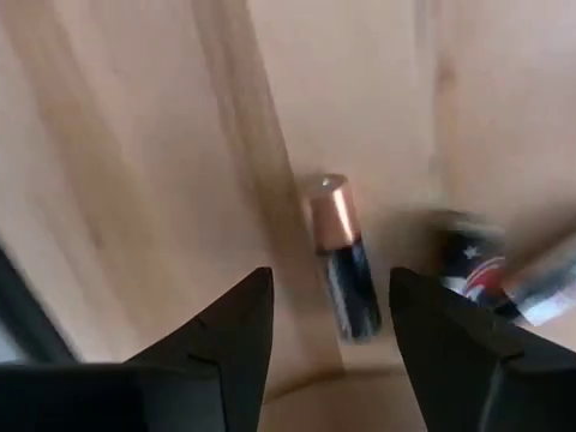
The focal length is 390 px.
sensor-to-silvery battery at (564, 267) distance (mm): 104
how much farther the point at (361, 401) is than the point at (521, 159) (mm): 22
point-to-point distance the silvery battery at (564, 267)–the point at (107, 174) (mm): 130
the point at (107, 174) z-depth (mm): 113
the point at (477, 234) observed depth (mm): 103
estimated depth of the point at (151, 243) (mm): 122
